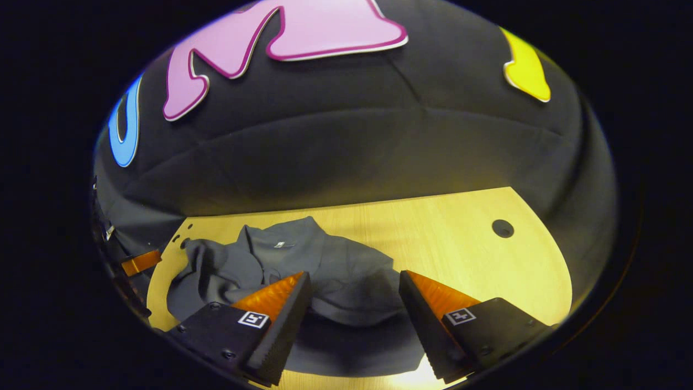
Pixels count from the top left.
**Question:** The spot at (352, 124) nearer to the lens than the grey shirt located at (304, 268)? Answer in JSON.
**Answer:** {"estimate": true}

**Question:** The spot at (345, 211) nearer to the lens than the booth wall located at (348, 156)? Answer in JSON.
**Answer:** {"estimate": false}

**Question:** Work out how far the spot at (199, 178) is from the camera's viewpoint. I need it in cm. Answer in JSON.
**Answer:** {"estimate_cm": 26.9}

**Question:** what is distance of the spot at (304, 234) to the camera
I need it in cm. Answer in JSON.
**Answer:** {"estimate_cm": 33.1}

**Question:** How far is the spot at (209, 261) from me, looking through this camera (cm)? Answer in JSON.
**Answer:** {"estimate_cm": 29.1}

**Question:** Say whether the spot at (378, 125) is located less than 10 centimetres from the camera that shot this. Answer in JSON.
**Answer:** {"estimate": false}

